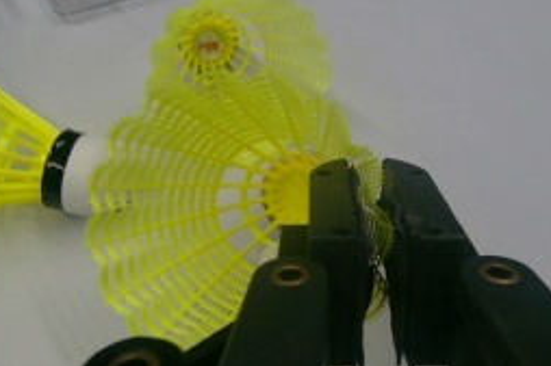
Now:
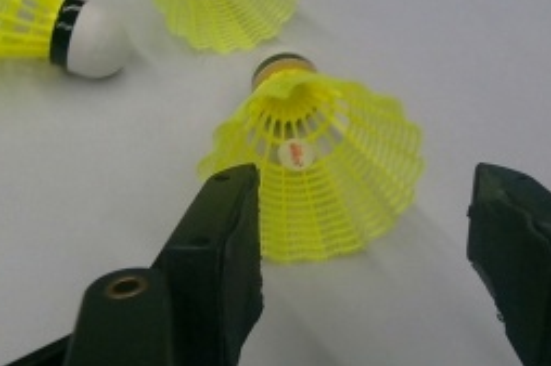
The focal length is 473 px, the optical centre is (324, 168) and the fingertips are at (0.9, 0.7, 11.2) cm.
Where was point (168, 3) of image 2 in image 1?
[182, 111]
